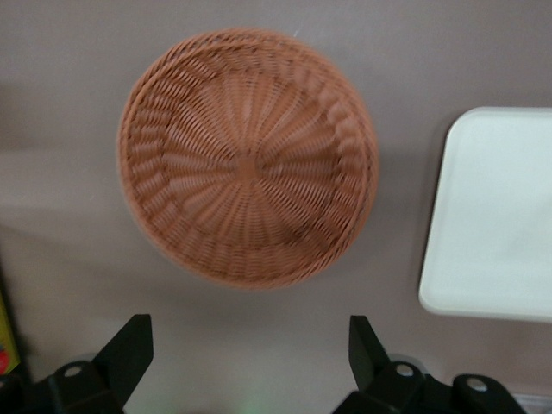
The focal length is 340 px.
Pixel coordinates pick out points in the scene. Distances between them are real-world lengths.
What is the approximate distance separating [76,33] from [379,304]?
20.42 inches

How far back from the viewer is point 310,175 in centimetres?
40.7

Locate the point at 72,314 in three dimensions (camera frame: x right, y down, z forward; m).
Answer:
(-0.334, 0.167, 0.540)

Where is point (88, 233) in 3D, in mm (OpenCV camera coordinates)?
(-277, 32, 485)

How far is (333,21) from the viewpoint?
0.360 meters

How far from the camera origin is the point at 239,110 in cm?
38.9

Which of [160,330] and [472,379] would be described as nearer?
[472,379]

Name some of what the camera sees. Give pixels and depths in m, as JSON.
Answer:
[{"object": "basket", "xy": [248, 157], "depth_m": 0.407}, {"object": "tray", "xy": [496, 216], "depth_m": 0.412}]

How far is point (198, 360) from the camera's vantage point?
546 mm

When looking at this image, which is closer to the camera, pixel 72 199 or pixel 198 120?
pixel 198 120

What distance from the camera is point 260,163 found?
40.8 cm

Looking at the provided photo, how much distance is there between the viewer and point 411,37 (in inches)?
14.08

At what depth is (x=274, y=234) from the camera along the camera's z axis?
0.440 metres

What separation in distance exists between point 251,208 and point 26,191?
327mm

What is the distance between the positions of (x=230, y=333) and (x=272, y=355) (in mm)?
75

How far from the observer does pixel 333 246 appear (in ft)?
1.289

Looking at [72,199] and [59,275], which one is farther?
[59,275]

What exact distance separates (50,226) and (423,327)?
1.843ft
